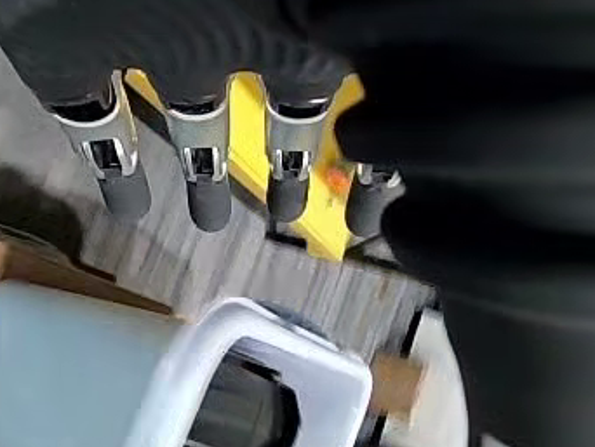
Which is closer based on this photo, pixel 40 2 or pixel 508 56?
pixel 508 56

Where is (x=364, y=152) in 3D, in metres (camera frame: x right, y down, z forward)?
(0.008, -0.008, 0.072)

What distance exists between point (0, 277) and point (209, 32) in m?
0.472

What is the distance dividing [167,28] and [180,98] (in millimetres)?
41

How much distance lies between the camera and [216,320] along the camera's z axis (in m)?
0.316

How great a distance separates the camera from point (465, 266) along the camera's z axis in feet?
0.202

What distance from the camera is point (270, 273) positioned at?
115.2 cm

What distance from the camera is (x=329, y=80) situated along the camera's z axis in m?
0.124

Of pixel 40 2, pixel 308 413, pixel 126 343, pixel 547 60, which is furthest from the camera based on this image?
pixel 308 413

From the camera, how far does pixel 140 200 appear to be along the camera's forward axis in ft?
0.562

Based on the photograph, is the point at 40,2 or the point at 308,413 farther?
the point at 308,413

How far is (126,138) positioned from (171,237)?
2.582 ft

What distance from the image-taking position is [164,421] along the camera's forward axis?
0.916 feet

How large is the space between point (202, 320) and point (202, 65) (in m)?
0.232

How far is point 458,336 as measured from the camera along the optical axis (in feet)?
0.228

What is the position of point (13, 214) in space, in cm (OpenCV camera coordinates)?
(-36.6, -1.3, 68.3)

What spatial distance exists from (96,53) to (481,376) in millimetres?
81

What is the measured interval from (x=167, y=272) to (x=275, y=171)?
0.772 metres

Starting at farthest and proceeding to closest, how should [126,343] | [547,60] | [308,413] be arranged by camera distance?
[308,413], [126,343], [547,60]

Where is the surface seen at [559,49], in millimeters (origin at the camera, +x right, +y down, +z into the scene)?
(22, -14, 52)

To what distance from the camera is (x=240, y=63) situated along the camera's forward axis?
0.104 metres

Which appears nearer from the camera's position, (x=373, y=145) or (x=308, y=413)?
(x=373, y=145)

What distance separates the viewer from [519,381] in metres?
0.062
